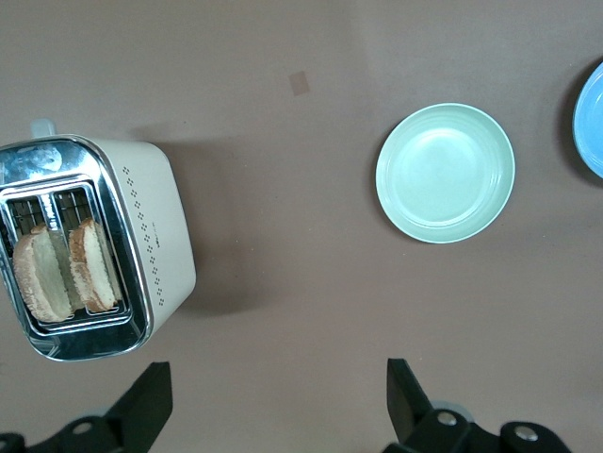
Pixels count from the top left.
Prompt: What's your best estimate of how long the slice at (40, 282) is? Tell me briefly.
Response: The actual length of the slice at (40, 282) is close to 0.092 m.

Prompt: In this image, is the plate at (447, 160) narrower than 0.1 m?
Response: No

Prompt: the depth at the plate at (447, 160)? Tell me briefly.
Response: Relative to the camera, the plate at (447, 160) sits at a depth of 0.533 m.

